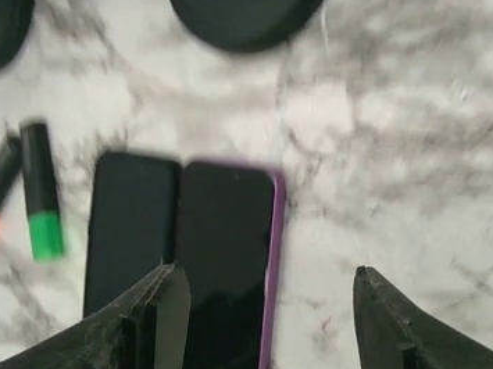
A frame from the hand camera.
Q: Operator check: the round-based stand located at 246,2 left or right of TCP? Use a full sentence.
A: Relative to my fingers, the round-based stand located at 246,2 is on my left.
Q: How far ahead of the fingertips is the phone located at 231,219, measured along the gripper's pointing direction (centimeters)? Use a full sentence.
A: The approach-axis offset between the TCP and the phone located at 231,219 is 11 centimeters.
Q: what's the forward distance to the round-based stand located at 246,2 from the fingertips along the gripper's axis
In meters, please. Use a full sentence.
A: Only counting the approach direction, the round-based stand located at 246,2 is forward of the fingertip plane by 0.19 meters.
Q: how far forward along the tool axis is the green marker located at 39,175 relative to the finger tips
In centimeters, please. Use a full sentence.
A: Along the gripper's pointing direction, the green marker located at 39,175 lies ahead of the fingertips by 20 centimeters.
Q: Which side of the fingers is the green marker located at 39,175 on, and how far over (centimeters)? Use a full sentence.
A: The sideways correction needed to align the end effector with the green marker located at 39,175 is 18 centimeters left.
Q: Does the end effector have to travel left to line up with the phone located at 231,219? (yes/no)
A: yes
